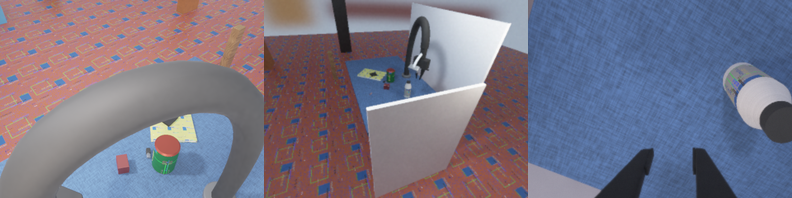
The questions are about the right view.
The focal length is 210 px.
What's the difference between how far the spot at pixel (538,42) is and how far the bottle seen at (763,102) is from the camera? Around 12.4 cm
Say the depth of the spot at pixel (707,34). Around 25.6 cm
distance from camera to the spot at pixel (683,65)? Around 27.1 cm
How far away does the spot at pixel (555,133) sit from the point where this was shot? Around 32.5 cm
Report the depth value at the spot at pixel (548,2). Around 26.8 cm
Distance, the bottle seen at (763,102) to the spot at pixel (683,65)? Around 13.1 cm
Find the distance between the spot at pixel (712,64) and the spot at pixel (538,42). Around 21.1 cm
